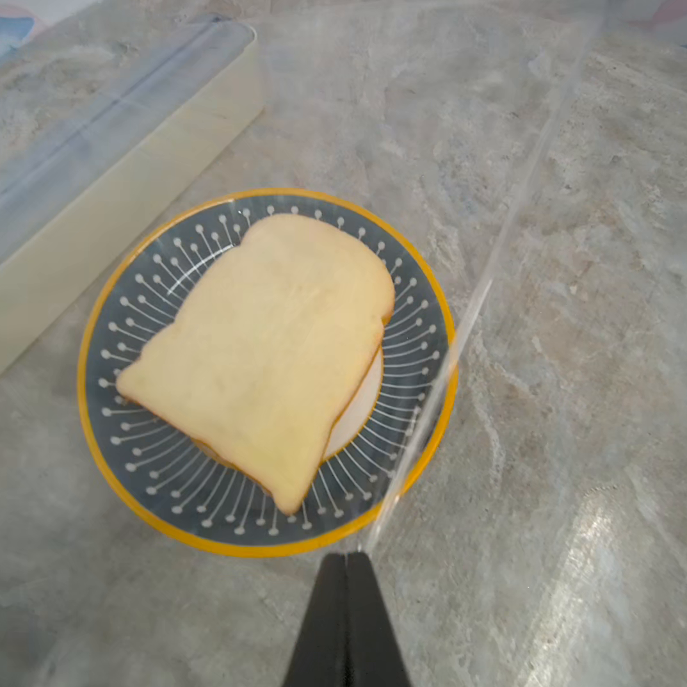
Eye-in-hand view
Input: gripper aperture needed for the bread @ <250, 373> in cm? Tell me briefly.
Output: Approximately 10.8 cm.
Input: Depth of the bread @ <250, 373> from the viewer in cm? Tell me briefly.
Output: Roughly 22.2 cm.
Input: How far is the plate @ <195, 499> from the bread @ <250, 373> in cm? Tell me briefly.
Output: Around 6.1 cm.
